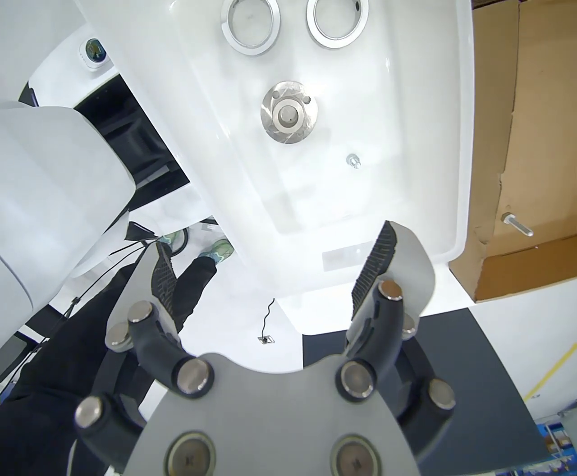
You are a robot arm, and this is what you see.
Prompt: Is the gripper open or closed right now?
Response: The gripper is open.

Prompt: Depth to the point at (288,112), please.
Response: 215 millimetres

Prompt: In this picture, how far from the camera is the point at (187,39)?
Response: 185 millimetres

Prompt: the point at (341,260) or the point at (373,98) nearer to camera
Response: the point at (373,98)

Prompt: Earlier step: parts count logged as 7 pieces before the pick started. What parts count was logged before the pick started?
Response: 7 pieces

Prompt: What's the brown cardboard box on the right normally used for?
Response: Storing or shipping items

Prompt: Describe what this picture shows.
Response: A two-finger gripper is above a white tray holding metal rings, a round metal part and a small bolt-like piece, with an open cardboard box to the right and someone's legs at the lower left.

